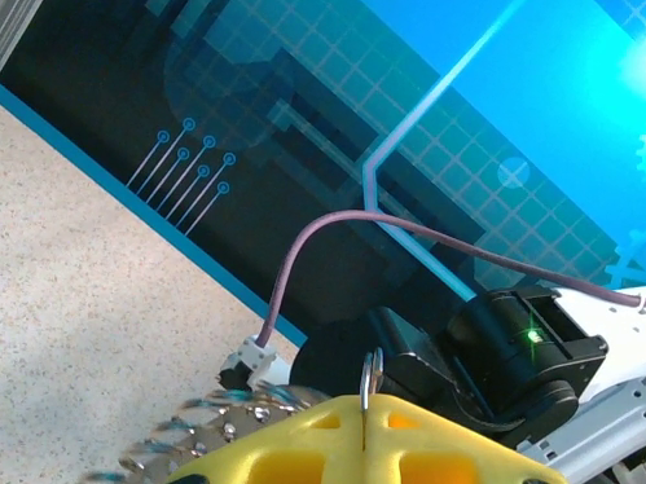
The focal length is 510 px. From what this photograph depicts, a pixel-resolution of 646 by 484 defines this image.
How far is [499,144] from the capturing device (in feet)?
2.174

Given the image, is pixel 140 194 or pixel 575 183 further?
pixel 140 194

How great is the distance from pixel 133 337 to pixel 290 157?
32.1 centimetres

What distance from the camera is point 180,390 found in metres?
0.509

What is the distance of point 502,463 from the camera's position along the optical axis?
0.065 metres

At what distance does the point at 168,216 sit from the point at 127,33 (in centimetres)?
25.8

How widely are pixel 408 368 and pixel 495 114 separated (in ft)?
1.654

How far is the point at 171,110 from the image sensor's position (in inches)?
28.29

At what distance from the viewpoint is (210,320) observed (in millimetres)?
632

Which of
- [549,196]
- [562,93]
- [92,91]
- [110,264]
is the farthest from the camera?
[92,91]

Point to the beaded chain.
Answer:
(157, 463)

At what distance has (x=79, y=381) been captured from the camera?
44.1cm

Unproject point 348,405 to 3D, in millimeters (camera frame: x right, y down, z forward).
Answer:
(4, 27, 84)

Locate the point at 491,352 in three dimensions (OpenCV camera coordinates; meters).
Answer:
(0.097, 0.064, 0.285)

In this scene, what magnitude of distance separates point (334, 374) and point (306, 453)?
190 mm

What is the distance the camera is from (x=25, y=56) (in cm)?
72.7

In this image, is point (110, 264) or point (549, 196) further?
point (549, 196)

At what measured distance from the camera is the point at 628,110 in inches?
24.60
